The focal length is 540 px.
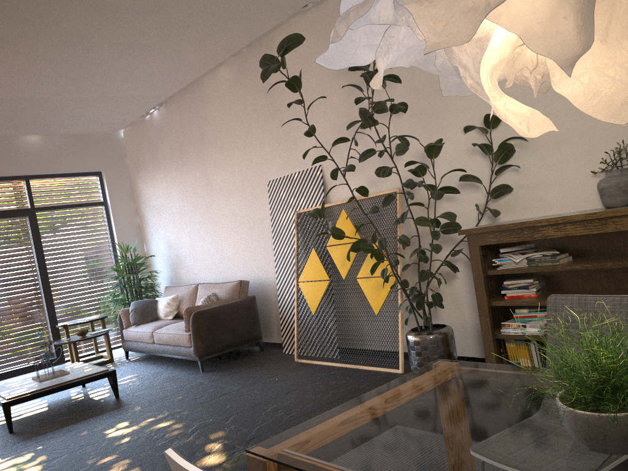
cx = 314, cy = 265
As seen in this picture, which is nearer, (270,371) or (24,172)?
(270,371)

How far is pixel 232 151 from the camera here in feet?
22.3

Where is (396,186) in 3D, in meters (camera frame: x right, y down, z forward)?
(0.75, -0.72, 4.97)

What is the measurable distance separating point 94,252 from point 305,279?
4.65m

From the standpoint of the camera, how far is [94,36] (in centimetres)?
493

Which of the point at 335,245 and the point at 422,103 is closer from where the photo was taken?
the point at 422,103

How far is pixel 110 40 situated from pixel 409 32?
14.8 ft

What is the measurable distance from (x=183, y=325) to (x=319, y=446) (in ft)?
17.2

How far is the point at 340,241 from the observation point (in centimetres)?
541

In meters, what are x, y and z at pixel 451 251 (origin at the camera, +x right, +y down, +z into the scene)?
(1.09, -0.11, 4.31)

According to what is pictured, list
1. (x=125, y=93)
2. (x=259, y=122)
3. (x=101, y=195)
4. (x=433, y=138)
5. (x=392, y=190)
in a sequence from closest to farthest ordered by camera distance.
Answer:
(x=433, y=138) → (x=392, y=190) → (x=259, y=122) → (x=125, y=93) → (x=101, y=195)

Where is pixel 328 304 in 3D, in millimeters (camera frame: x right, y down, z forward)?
(152, 411, 5710)

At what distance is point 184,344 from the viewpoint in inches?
247

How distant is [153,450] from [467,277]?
281 cm

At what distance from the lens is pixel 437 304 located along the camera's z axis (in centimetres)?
423

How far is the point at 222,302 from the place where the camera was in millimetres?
6469

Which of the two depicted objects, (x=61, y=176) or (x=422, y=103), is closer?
(x=422, y=103)

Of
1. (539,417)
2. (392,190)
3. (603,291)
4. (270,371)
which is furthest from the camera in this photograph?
(270,371)

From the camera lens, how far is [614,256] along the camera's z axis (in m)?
3.58

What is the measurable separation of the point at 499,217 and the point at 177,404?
3.23 meters

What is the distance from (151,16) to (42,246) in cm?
487

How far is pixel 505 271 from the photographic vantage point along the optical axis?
387 centimetres

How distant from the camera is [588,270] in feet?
12.4
